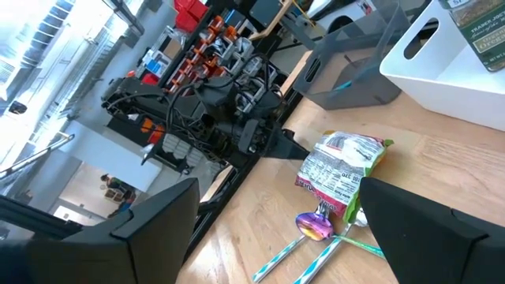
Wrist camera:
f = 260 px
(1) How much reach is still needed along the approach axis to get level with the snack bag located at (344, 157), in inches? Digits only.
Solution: 9.1
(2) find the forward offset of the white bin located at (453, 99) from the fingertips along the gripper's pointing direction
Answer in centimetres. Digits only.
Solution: 14.9
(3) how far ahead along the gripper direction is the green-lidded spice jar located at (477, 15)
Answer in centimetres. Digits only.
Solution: 17.5
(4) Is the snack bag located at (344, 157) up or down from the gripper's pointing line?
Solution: down
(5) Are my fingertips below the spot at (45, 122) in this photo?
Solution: yes
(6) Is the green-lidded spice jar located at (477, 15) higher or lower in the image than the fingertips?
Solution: higher
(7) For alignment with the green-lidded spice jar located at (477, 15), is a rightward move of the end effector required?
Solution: yes
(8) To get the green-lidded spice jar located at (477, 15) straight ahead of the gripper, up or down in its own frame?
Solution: up
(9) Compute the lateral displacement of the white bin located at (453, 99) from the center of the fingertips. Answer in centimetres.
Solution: right by 18.2
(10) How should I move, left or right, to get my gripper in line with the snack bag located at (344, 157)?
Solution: right
